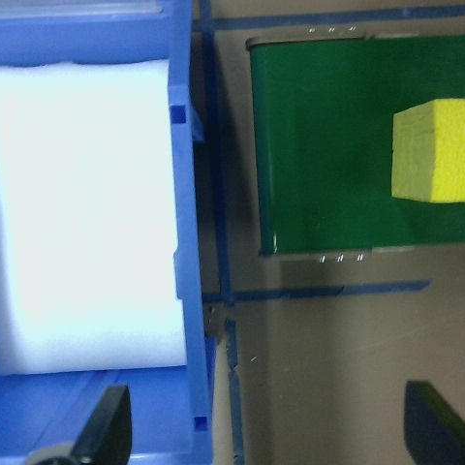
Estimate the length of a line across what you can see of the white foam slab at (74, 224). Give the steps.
True span ≈ 24.9 cm
Edge pixels: (64, 63), (84, 369)
Span in the image = √((84 − 64)² + (369 − 63)²) = 307 px
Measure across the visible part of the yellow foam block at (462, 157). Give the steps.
True span ≈ 5.8 cm
Edge pixels: (461, 200), (464, 99)
Span in the image = √((464 − 461)² + (200 − 99)²) = 101 px
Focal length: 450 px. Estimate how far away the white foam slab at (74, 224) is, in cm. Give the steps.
Depth = focal length × true span / span in the image = 450 × 24.9 / 307 = 36.5 cm
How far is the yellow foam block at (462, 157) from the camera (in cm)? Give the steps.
Depth = focal length × true span / span in the image = 450 × 5.8 / 101 = 25.8 cm
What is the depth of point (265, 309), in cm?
40.8
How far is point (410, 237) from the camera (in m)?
0.323
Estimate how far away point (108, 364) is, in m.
0.377
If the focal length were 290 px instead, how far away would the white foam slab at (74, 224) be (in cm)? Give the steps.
Depth = focal length × true span / span in the image = 290 × 24.9 / 307 = 23.5 cm
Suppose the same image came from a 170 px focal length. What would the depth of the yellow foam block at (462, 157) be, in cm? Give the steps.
Depth = focal length × true span / span in the image = 170 × 5.8 / 101 = 9.8 cm
